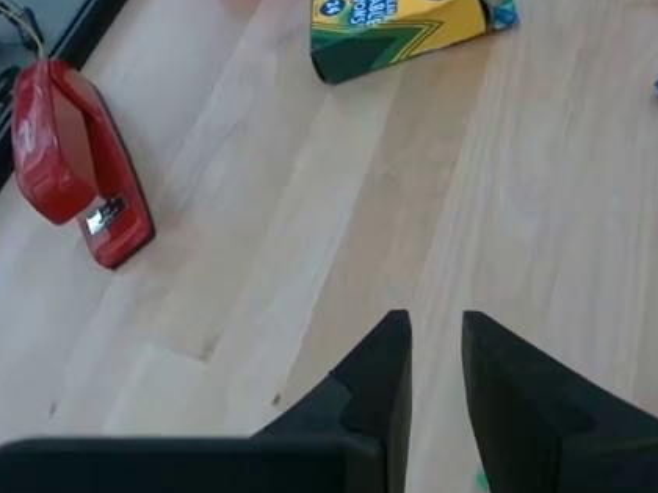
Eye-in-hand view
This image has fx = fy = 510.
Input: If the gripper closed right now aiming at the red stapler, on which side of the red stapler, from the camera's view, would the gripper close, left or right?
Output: Right.
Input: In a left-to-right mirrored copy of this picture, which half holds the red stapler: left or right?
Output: Right.
